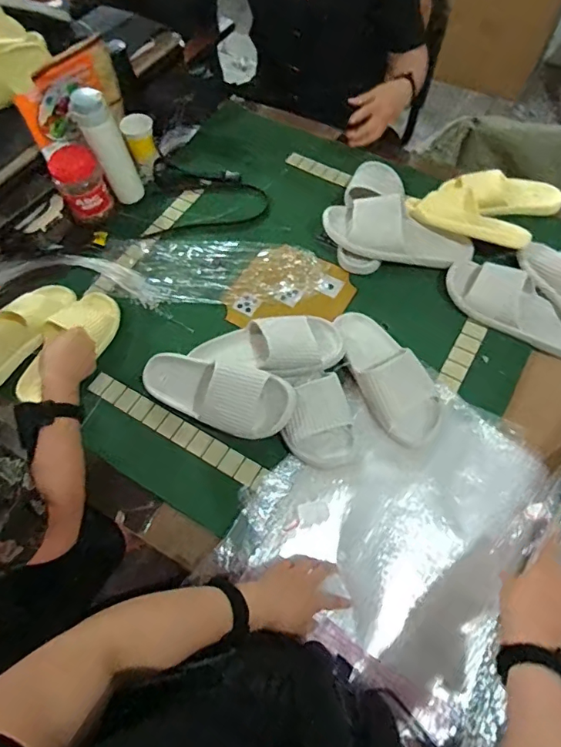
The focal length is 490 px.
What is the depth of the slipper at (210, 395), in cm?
77.6
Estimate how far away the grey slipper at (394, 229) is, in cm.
94.0
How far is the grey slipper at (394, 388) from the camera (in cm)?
80.5
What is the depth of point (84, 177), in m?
0.963
